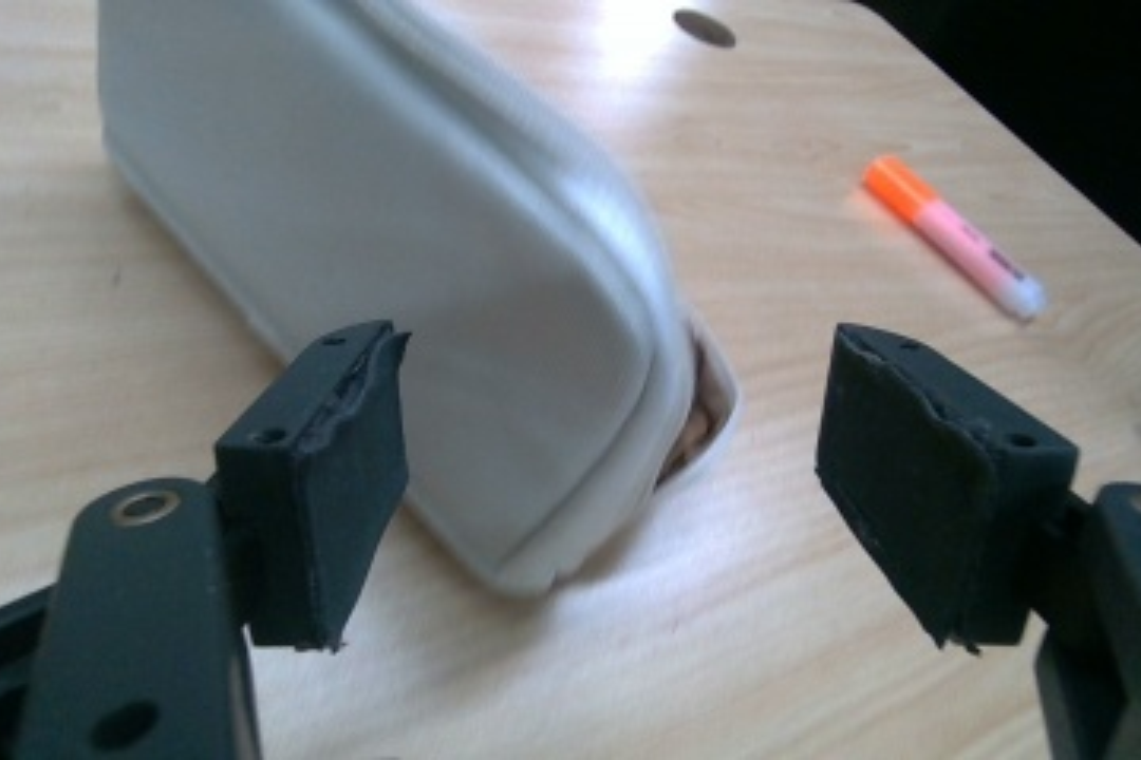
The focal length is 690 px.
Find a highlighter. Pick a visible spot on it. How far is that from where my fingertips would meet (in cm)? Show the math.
Where the fingertips would meet: pixel (601, 350), depth ≈ 10.8 cm
Highlighter: pixel (952, 235), depth ≈ 38.1 cm
Ahead = object depth - fingertip depth = 38.1 - 10.8 = 27.3 cm
Right of the fingertips ≈ 20.8 cm
Down from the fingertips ≈ -7.6 cm
Total distance = √(ahead² + right² + down²) = √(27.3² + 20.8² + (-7.6)²) = 35.2 cm
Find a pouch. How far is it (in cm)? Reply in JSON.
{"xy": [423, 270], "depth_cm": 15.9}
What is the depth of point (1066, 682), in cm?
6.7
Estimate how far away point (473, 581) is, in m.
0.19
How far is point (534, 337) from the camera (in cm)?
14.8
